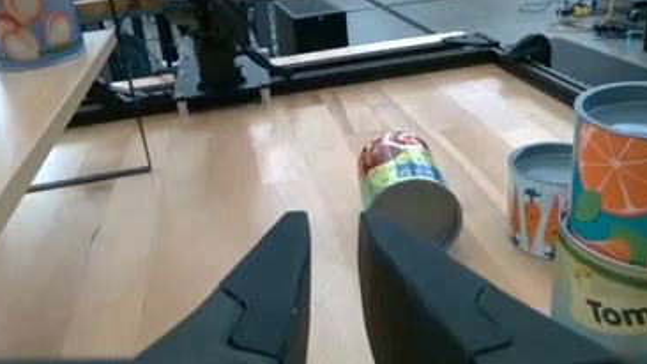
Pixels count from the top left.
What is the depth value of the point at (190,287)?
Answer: 395 millimetres
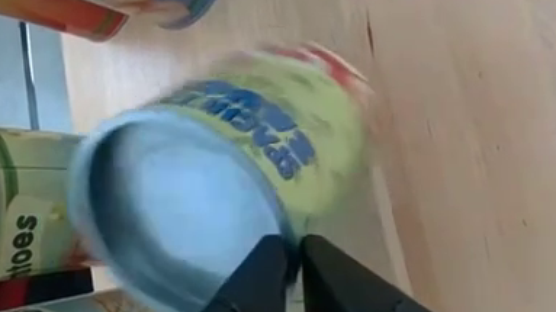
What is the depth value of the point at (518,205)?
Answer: 285 millimetres
